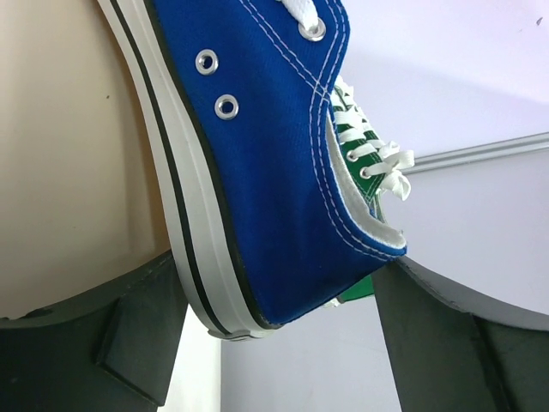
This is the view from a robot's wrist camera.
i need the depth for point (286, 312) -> 114 millimeters
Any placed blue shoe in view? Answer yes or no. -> yes
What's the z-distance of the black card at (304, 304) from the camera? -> black card not visible
